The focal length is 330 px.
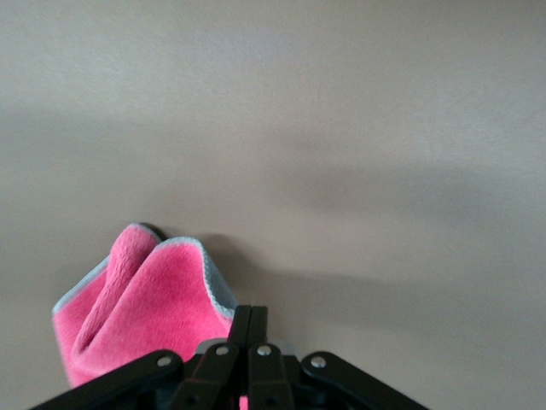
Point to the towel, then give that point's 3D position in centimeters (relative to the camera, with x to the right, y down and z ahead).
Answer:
(145, 317), at (-8.0, 6.8, 20.1)

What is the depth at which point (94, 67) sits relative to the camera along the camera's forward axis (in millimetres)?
210

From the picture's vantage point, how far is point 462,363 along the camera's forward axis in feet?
0.813

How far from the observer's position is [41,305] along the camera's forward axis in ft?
0.825

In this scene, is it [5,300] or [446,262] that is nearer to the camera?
[446,262]

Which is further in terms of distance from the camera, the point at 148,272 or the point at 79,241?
the point at 79,241

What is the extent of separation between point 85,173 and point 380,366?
0.258m

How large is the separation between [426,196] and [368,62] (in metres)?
0.096

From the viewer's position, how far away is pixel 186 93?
0.696 feet

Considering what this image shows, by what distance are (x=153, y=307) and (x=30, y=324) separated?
130 mm

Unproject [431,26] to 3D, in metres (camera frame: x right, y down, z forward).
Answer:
(0.094, -0.108, 0.198)

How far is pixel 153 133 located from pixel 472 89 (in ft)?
0.676

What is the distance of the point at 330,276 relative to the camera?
0.237 m

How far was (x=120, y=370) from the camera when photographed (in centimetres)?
10.6

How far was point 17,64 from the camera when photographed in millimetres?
211

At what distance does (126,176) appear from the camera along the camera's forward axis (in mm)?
226

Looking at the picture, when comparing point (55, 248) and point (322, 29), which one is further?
point (55, 248)

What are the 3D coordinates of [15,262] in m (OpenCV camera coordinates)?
(-0.194, 0.042, 0.244)
